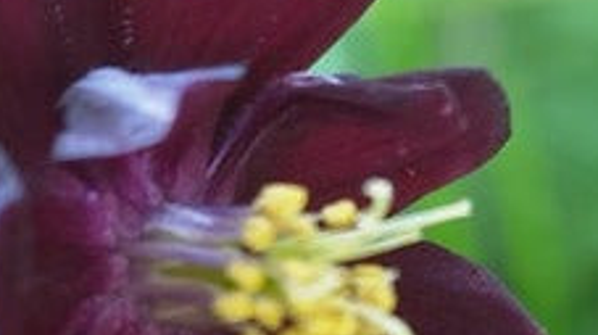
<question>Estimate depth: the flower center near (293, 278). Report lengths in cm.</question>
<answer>14.7</answer>
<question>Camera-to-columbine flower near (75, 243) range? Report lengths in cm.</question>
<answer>15.2</answer>
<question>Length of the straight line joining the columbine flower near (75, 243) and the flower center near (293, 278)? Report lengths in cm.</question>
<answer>1.1</answer>
